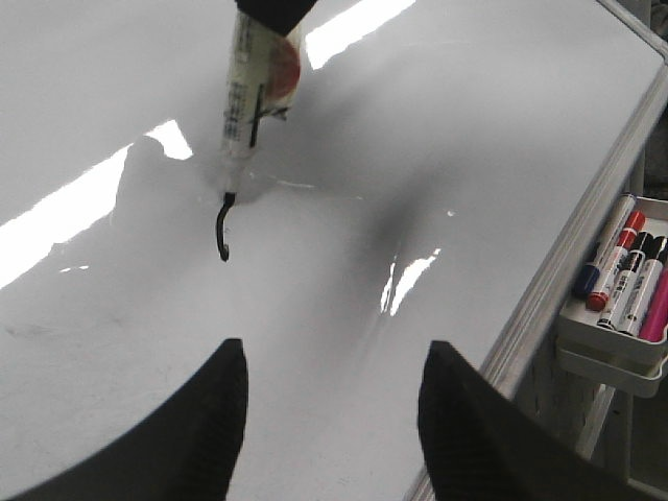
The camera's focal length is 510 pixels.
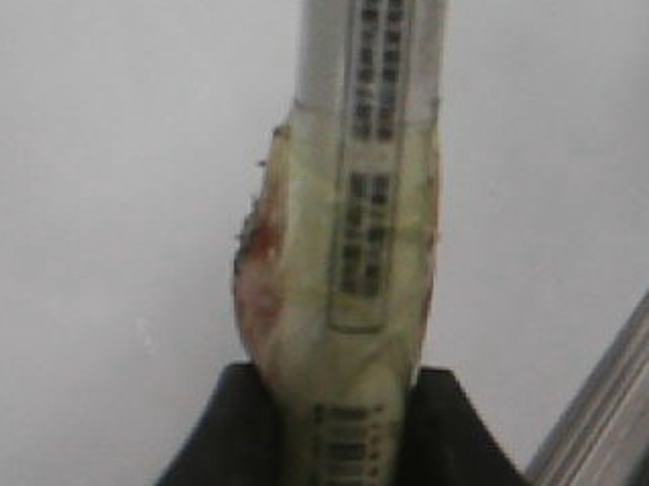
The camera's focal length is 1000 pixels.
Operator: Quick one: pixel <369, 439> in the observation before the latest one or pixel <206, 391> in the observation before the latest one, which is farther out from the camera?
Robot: Pixel <369, 439> in the observation before the latest one
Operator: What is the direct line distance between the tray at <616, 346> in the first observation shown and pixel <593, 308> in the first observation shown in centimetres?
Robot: 4.0 centimetres
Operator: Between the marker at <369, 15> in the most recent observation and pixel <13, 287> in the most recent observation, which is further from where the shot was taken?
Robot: Pixel <13, 287> in the most recent observation
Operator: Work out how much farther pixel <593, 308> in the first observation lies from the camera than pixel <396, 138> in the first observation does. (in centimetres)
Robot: 16.2 centimetres
